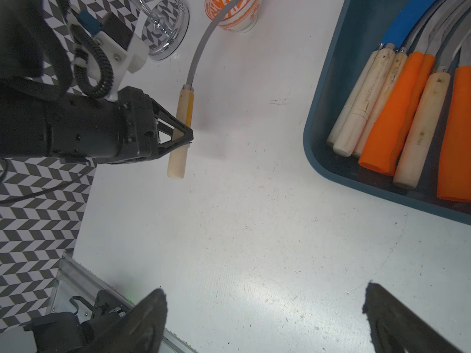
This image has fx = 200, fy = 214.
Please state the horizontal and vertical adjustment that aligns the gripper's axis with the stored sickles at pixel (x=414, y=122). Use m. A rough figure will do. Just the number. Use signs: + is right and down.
[+0.19, -0.04]
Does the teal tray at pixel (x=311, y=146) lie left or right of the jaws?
right
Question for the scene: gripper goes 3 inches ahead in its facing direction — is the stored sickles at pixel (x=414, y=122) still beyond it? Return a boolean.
true
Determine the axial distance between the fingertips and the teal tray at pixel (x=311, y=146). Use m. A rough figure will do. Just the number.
0.16
